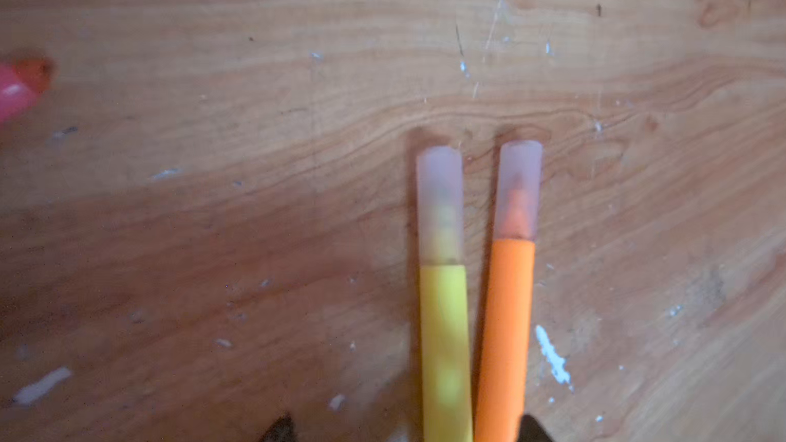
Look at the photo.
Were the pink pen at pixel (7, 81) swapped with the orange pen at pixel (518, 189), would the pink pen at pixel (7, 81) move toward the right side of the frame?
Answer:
yes
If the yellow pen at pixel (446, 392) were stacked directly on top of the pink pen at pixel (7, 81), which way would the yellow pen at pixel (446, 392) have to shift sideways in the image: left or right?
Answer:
left
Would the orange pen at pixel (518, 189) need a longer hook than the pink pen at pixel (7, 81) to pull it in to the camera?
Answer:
yes
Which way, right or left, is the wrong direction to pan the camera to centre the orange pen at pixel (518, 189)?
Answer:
left
